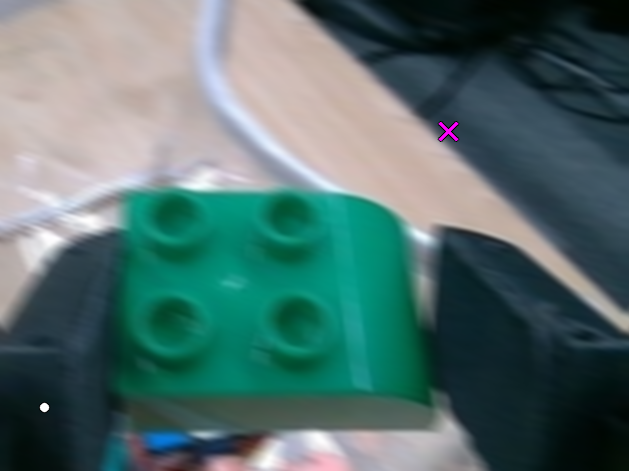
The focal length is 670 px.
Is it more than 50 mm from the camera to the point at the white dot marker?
Yes

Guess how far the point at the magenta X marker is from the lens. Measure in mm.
1618

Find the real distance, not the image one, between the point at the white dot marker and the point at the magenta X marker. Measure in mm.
1608

